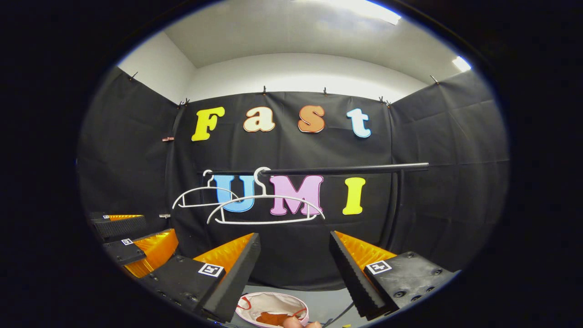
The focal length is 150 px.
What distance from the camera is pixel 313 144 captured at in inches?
40.79

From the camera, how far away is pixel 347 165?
101.3 cm

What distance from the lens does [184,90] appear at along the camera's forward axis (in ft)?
3.400

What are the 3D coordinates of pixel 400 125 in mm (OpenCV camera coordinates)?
(970, -435, 1008)

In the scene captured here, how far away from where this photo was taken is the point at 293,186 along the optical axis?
37.81 inches

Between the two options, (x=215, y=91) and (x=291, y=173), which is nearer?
(x=291, y=173)

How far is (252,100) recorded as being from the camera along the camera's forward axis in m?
1.069

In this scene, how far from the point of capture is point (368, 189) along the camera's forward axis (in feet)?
3.219

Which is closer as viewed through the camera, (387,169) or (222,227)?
(387,169)

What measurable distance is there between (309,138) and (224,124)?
684mm

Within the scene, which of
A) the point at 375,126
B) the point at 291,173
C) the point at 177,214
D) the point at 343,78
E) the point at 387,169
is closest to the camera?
the point at 387,169

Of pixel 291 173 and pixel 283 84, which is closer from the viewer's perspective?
pixel 291 173

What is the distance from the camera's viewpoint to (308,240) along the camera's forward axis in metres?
0.910

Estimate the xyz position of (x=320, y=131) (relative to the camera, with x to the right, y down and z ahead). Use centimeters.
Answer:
(20.6, -30.5, 105.2)

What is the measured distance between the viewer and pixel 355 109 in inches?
43.50

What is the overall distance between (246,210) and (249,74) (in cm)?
153.2

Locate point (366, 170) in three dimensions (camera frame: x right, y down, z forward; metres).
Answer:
(0.153, 0.007, 0.279)

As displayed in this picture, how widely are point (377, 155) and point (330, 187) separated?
51.0 centimetres

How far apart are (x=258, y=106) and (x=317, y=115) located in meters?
0.482

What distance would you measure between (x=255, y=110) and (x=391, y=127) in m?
1.228

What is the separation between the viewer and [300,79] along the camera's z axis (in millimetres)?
1270

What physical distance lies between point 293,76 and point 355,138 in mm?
996

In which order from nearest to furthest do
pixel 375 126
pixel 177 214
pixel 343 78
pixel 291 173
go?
pixel 291 173
pixel 177 214
pixel 375 126
pixel 343 78
